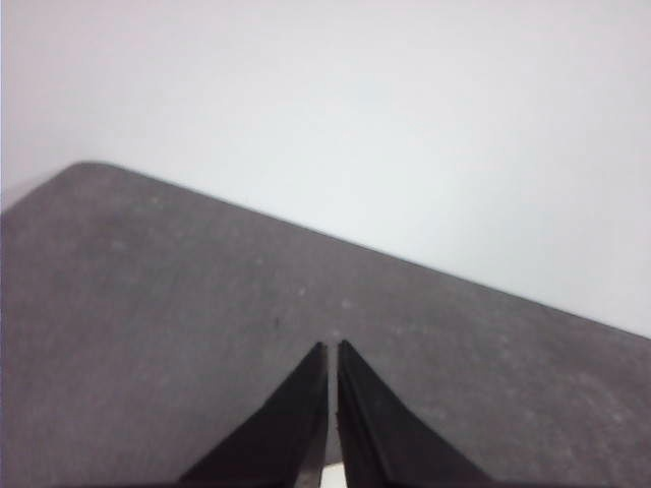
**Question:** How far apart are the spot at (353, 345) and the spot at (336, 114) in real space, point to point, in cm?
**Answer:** 35 centimeters

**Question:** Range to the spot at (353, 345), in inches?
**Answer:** 22 inches

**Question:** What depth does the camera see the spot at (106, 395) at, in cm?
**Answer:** 39 centimeters

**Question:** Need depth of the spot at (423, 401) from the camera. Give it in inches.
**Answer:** 21 inches

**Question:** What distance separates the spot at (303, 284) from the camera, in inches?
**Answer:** 25 inches

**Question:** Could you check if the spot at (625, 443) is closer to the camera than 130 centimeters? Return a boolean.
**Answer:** True

